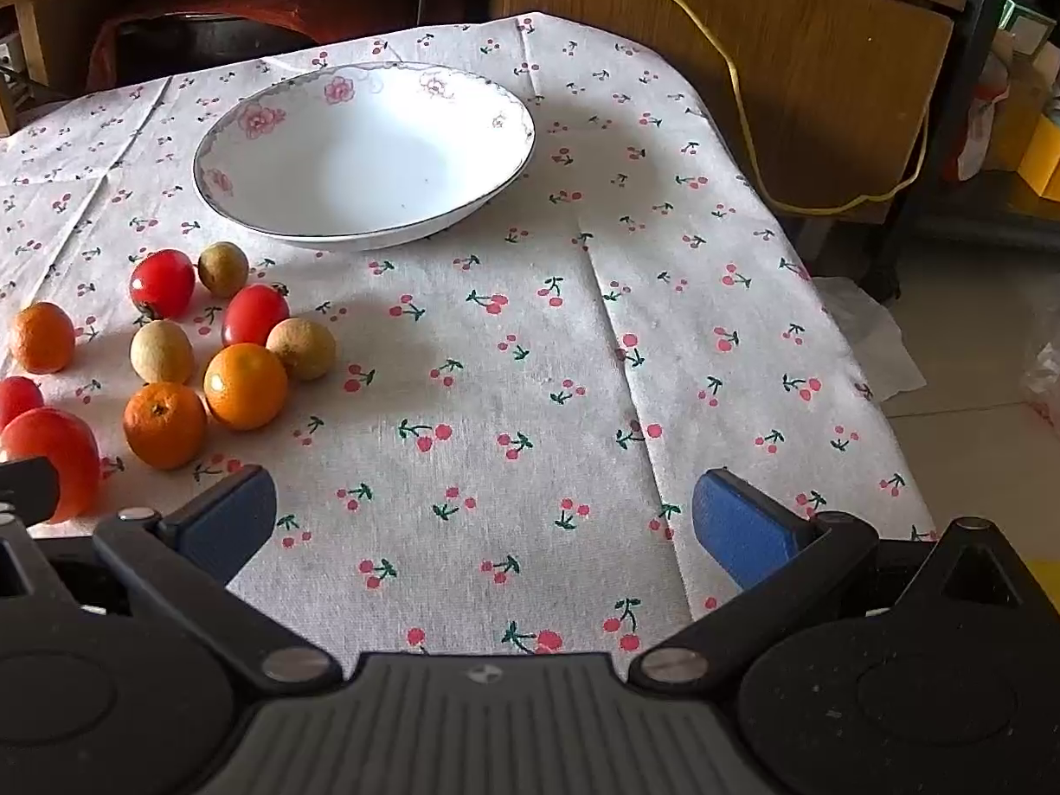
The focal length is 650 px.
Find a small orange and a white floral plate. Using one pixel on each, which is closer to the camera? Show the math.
Small orange: pixel (246, 381), depth ~ 21.7 cm
White floral plate: pixel (371, 154), depth ~ 35.7 cm
Comparison: 21.7 < 35.7
Closer to the camera: small orange
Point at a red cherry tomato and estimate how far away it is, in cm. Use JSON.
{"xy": [44, 432], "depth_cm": 18.5}
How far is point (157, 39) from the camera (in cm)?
48.1
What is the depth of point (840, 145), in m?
0.528
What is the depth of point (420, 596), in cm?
19.1
